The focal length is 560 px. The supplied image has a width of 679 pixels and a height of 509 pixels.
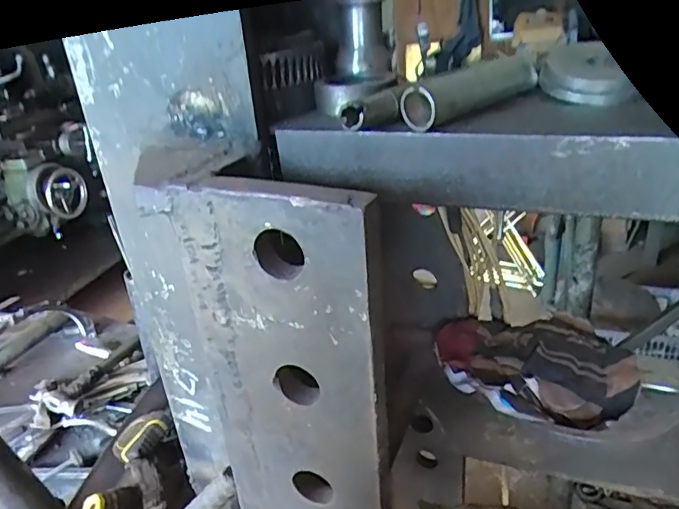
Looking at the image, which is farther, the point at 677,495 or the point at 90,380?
the point at 90,380

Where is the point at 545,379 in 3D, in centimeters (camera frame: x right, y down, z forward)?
(19.8, 12.0, 53.3)

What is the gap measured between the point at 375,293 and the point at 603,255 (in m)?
2.644

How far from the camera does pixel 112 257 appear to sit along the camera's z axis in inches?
88.00

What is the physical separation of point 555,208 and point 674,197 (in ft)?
0.198

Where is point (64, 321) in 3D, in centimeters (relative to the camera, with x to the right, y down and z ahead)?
(-46.9, 11.5, 95.1)

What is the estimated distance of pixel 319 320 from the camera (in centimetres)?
32.3

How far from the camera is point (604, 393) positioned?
0.529 metres

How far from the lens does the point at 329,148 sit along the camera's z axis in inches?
14.40

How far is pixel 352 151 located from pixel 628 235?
251.1 cm

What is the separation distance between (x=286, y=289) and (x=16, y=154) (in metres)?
2.313

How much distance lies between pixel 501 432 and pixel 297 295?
438mm

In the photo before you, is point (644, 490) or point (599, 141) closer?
point (599, 141)

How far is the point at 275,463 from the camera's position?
403 mm

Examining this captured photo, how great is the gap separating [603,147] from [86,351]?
0.850m

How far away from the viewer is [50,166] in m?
2.278

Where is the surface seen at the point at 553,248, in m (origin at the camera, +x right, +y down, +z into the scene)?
(0.765, -0.023, 1.991)

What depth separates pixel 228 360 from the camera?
372 mm

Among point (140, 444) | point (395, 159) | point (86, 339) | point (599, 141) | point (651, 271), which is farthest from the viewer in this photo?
point (651, 271)

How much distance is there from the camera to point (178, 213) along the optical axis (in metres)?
0.329

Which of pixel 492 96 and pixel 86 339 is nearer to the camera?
pixel 492 96

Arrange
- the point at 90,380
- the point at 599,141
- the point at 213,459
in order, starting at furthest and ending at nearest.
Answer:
the point at 90,380, the point at 213,459, the point at 599,141

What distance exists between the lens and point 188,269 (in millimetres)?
349
